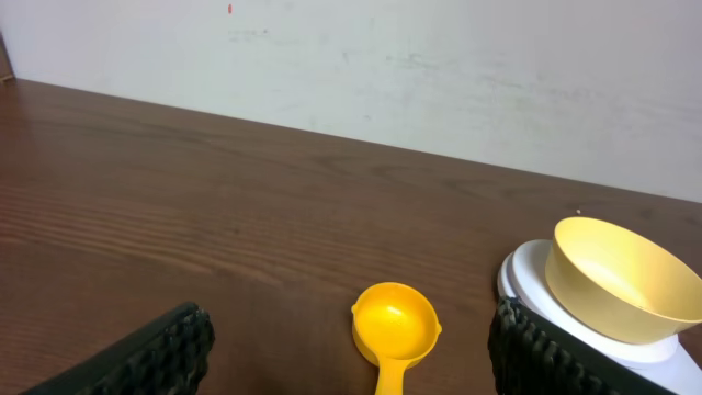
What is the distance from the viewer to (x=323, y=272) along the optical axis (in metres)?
0.334

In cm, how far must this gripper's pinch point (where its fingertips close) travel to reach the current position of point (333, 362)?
18.6

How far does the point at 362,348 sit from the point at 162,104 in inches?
20.95

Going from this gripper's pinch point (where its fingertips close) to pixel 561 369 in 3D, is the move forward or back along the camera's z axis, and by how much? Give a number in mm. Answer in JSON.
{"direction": "back", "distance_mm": 26}

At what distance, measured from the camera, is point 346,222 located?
406 mm

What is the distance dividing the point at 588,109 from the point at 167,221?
64.2 centimetres

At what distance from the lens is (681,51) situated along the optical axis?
0.541m

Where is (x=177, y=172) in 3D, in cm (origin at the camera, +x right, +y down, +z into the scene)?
(-21.4, -3.0, 42.9)

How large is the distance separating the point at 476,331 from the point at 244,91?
48.4 centimetres

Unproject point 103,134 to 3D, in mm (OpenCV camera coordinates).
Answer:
(-337, -85, 474)

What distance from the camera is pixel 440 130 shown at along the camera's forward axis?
1.978 feet

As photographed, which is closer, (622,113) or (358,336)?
(358,336)

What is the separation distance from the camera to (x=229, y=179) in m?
0.438

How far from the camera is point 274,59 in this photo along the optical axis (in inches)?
21.59

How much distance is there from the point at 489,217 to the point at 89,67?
650 millimetres

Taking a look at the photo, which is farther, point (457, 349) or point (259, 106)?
point (259, 106)

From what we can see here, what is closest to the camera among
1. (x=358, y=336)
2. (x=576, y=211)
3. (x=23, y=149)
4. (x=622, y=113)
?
(x=358, y=336)

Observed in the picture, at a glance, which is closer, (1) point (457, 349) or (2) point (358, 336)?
(2) point (358, 336)

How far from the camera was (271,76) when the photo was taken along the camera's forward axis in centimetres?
56.1

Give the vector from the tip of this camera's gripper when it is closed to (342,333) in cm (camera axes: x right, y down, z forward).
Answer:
(-0.8, 7.3, 18.6)

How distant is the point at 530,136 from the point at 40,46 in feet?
2.622

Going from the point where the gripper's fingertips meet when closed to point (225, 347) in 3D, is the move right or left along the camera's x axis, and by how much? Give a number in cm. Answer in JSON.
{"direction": "left", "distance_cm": 9.1}

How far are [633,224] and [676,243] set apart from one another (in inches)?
2.20

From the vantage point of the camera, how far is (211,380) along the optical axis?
23.2cm

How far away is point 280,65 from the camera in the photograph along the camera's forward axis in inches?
21.73

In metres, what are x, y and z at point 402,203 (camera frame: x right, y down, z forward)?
(0.062, 0.007, 0.464)

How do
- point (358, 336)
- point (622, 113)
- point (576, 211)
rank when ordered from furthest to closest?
1. point (622, 113)
2. point (576, 211)
3. point (358, 336)
